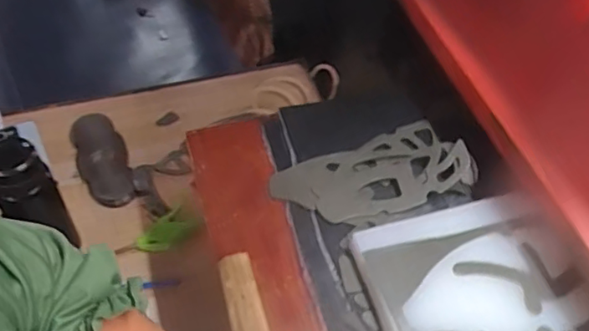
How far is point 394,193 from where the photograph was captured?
2.136ft

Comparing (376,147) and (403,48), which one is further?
(403,48)

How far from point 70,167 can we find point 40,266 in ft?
2.199

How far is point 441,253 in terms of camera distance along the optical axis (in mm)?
577

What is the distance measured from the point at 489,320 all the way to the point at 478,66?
0.259 m

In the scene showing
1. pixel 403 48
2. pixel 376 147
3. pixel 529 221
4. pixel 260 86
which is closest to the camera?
pixel 529 221

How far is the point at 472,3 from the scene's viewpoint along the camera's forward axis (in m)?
0.582

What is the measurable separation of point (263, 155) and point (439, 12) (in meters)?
0.254

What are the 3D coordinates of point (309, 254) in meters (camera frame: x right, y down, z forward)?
(0.016, 0.093, 0.608)

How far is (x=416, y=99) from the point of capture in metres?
0.731

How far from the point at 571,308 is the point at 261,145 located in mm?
373

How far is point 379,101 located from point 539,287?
0.303 metres

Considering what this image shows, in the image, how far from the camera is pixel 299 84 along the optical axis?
3.763 ft

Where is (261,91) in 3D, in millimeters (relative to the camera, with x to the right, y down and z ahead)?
(-62, -139, 1100)

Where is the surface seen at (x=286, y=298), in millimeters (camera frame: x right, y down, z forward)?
(-8, 132, 580)

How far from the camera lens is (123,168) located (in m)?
0.993

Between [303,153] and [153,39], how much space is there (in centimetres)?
101.5

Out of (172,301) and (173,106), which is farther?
(173,106)

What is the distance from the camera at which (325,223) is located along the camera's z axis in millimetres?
630

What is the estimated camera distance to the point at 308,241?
61.8 centimetres

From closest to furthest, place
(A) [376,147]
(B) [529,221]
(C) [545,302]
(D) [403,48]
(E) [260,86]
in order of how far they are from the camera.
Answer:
(C) [545,302] → (B) [529,221] → (A) [376,147] → (D) [403,48] → (E) [260,86]

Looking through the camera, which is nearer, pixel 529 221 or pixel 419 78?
pixel 529 221

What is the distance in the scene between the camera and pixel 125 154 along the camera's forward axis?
0.993 metres
